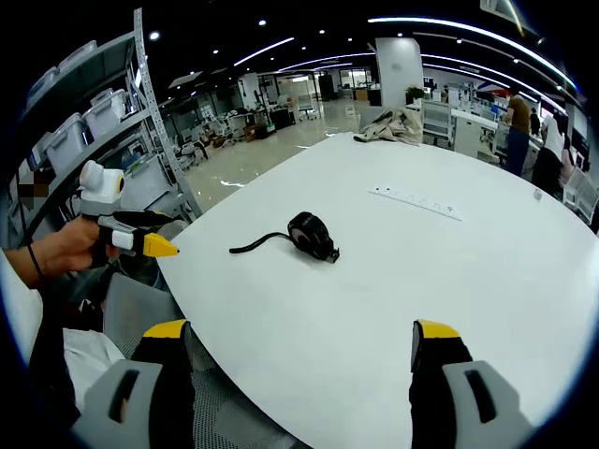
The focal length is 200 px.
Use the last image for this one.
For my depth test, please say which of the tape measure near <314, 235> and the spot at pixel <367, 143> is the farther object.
spot at pixel <367, 143>
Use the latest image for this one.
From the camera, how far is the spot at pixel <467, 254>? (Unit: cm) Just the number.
32.6
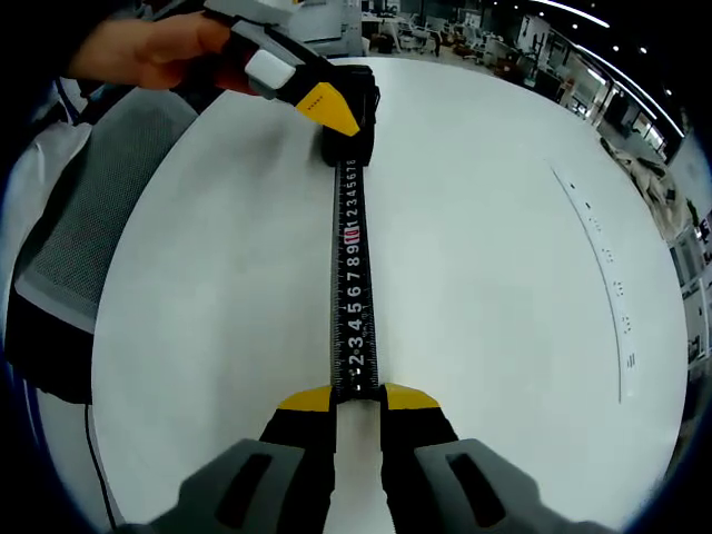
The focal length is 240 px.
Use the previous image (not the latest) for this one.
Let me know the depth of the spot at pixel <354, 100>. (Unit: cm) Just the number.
522.6
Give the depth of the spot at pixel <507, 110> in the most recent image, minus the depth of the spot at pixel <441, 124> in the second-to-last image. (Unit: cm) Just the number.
-175.9
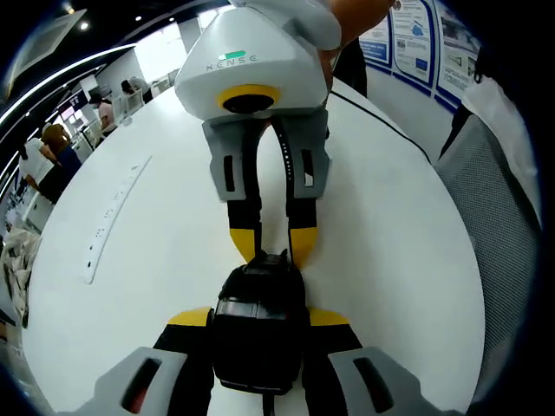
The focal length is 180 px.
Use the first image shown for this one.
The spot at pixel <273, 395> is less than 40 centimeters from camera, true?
Yes.
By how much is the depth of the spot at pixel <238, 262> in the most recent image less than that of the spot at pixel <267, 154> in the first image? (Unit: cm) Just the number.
318.8
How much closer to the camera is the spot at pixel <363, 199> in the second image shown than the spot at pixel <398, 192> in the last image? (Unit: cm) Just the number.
3.4
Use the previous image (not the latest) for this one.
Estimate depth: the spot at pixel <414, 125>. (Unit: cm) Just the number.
23.5
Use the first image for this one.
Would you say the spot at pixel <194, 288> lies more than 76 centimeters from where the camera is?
No.
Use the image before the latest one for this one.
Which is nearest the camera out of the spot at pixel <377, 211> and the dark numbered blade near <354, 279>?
dark numbered blade near <354, 279>
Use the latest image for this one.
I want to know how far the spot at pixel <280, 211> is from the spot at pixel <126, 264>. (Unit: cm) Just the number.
21.5
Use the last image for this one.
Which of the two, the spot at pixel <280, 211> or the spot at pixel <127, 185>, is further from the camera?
spot at pixel <127, 185>
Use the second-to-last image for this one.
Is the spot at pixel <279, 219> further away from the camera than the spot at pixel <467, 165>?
No.
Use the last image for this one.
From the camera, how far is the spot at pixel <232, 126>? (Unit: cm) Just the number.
11.9
